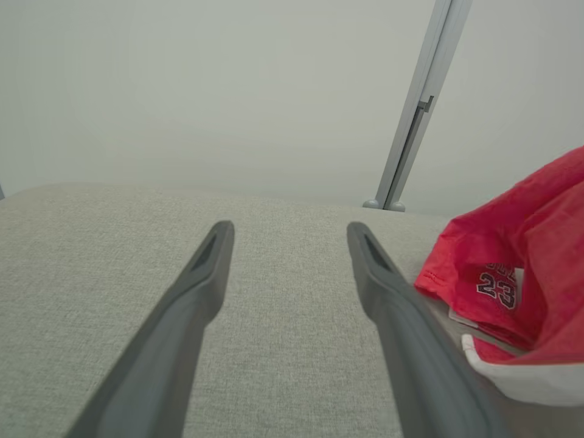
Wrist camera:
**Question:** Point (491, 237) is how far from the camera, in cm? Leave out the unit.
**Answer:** 27.5

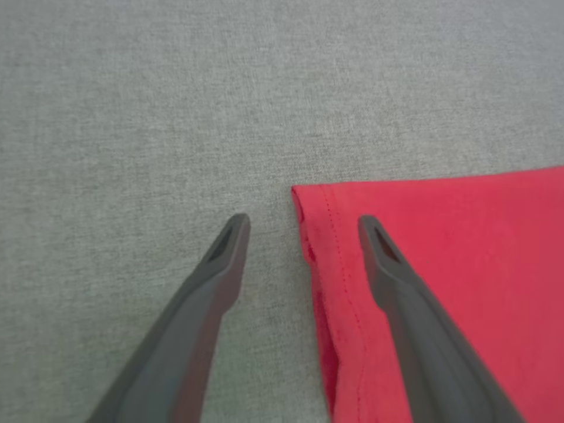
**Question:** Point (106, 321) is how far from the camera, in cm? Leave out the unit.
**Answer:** 12.1

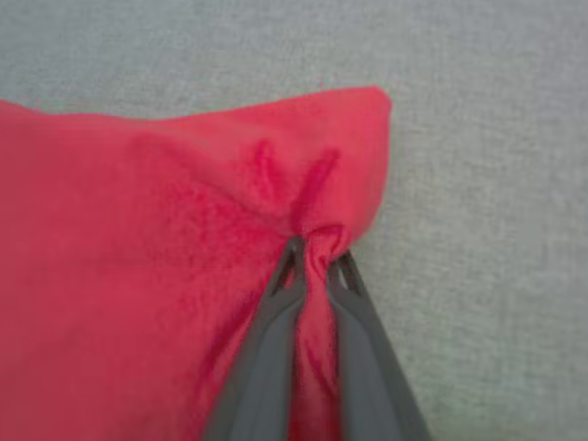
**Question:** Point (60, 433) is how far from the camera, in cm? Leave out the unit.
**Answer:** 10.0

